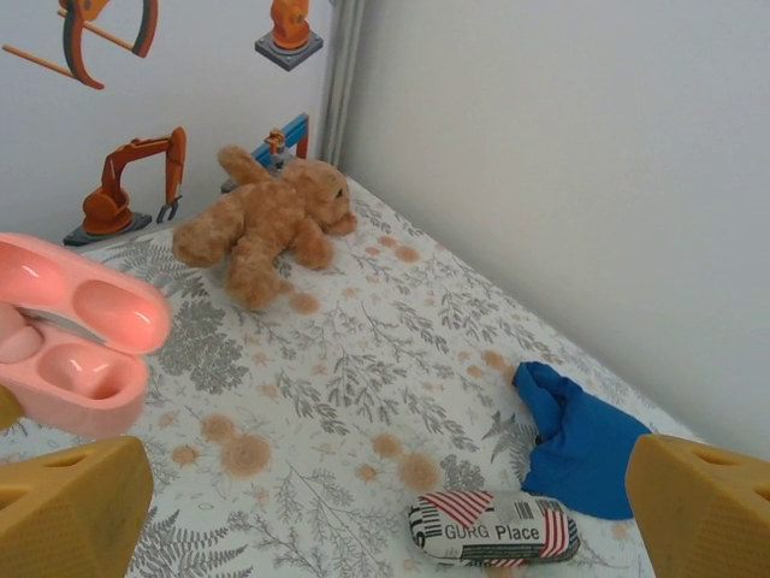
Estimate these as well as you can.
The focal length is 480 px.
The horizontal direction the open case @ (72, 348) must move in the image to reach the striped pouch is right.
best vertical move in the frame to get away from the striped pouch: up
Distance to the camera of the open case @ (72, 348), compared with the striped pouch: closer.
